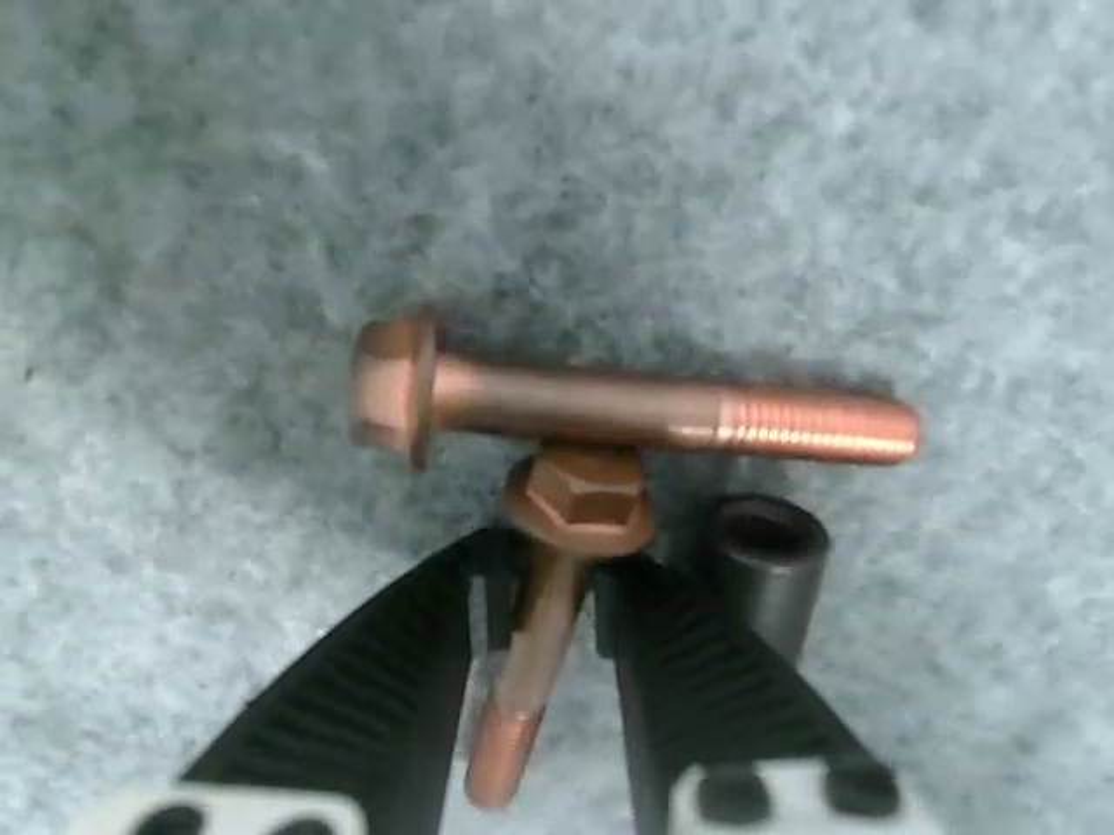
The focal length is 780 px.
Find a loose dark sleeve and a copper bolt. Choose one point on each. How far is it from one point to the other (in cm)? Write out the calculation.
Loose dark sleeve: at (766, 567), depth: about 10.1 cm
Copper bolt: at (578, 498), depth: about 9.4 cm
Gap in the image plane: about 2.6 cm
Depth gap = 10.1 - 9.4 = 0.7 cm
Distance = sqrt(gap in the image plane^2 + depth gap^2) = sqrt(2.6^2 + 0.7^2) = 2.7 cm
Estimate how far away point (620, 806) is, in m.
0.15
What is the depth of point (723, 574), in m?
0.10
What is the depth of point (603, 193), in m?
0.10
